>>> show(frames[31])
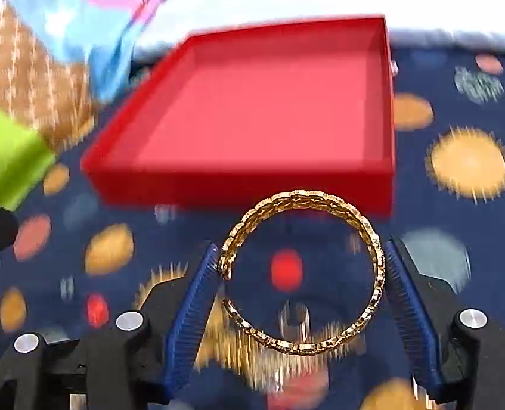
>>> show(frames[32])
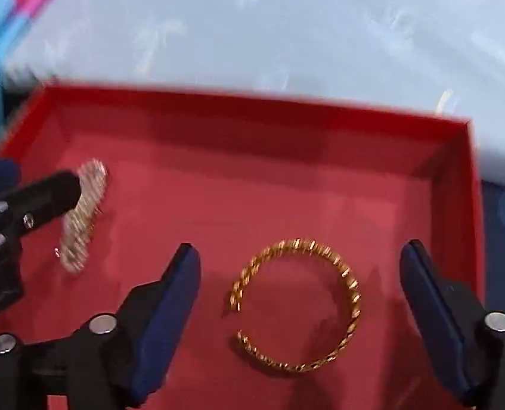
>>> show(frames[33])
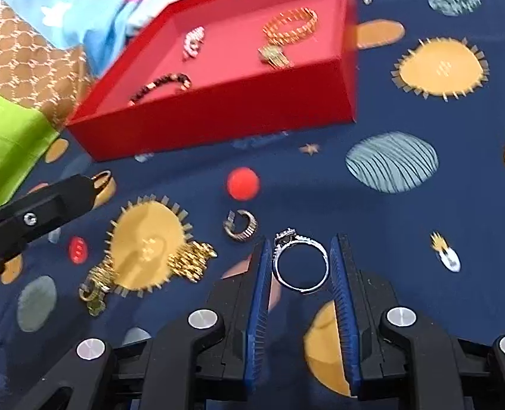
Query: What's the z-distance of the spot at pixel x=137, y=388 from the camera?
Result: Around 7.4cm.
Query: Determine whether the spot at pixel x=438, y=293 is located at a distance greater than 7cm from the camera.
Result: Yes.
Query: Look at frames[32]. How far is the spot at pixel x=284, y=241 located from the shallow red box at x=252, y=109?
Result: Around 6.4cm.
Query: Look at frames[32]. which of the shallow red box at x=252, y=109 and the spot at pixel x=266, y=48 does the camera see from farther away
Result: The spot at pixel x=266, y=48.
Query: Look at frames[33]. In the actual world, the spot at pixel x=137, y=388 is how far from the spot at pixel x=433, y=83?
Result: Around 23.9cm.
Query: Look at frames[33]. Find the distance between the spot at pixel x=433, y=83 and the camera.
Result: Around 21.7cm.
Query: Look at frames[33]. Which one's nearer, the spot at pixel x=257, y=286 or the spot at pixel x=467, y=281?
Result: The spot at pixel x=257, y=286.
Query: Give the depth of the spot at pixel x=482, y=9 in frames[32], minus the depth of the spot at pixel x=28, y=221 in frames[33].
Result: 6.7cm.
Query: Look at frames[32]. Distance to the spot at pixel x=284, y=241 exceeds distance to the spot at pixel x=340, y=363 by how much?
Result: Around 3.0cm.
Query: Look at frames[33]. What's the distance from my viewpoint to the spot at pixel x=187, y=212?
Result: Around 23.3cm.
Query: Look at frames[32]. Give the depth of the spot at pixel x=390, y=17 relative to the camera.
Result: Around 19.8cm.
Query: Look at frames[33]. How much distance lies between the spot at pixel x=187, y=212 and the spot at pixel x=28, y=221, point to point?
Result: Around 11.7cm.
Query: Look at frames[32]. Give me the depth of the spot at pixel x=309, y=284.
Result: Around 16.3cm.
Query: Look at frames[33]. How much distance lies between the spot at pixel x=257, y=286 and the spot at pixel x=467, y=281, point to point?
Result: Around 10.0cm.
